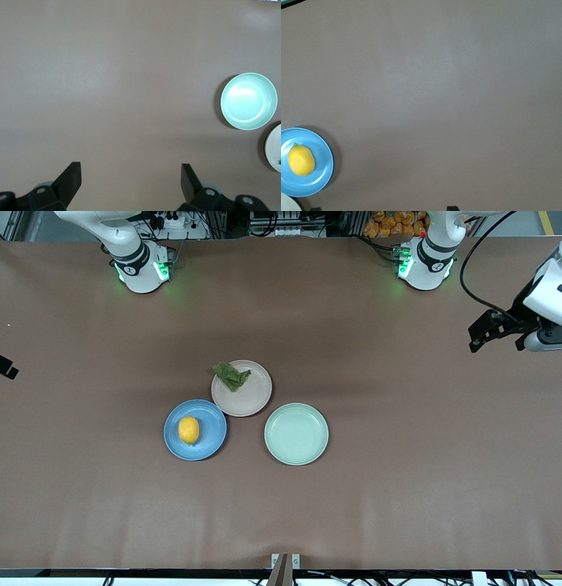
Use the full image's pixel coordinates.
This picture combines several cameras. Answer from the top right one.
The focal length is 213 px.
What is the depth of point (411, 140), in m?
0.61
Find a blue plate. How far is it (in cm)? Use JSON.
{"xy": [321, 165], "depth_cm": 60.6}
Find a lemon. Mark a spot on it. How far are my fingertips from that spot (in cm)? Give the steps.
Where the fingertips would meet: at (385, 209), depth ≈ 16.4 cm
Lemon: at (300, 160), depth ≈ 54.7 cm
Ahead = object depth − fingertip depth = 54.7 − 16.4 = 38.3 cm
Right of the fingertips ≈ -24.3 cm
Down from the fingertips ≈ 1.3 cm
Total distance = √(ahead² + right² + down²) = √(38.3² + (-24.3)² + 1.3²) = 45.4 cm
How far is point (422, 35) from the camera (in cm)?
57.5
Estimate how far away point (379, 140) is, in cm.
60.9
